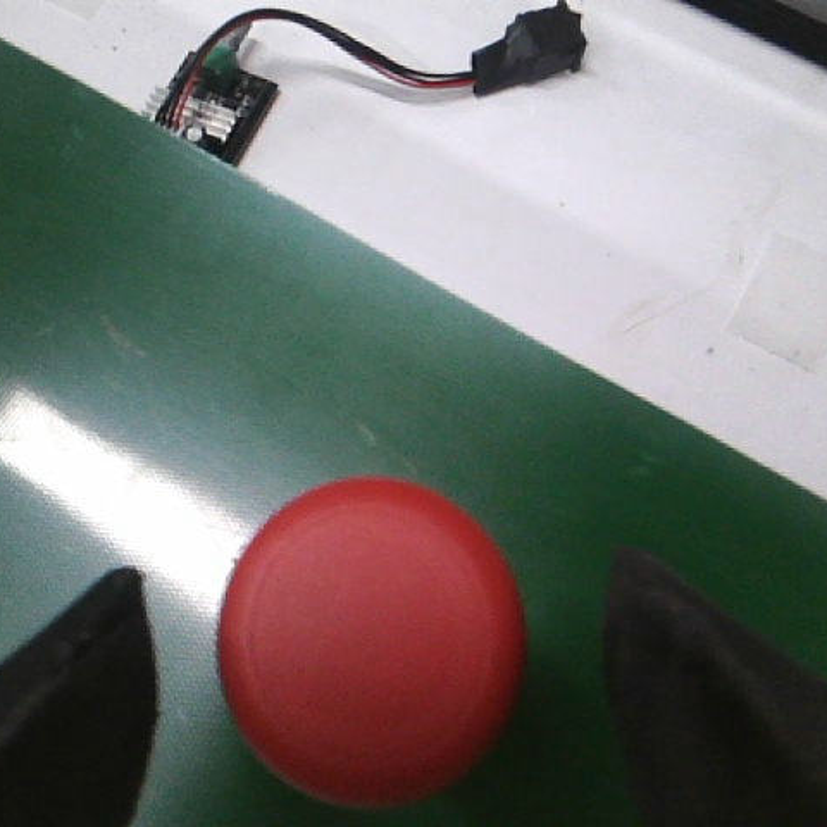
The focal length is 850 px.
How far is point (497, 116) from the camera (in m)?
0.298
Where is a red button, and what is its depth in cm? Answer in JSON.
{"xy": [373, 624], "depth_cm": 11.0}
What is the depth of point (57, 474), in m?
0.186
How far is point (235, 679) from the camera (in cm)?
11.0
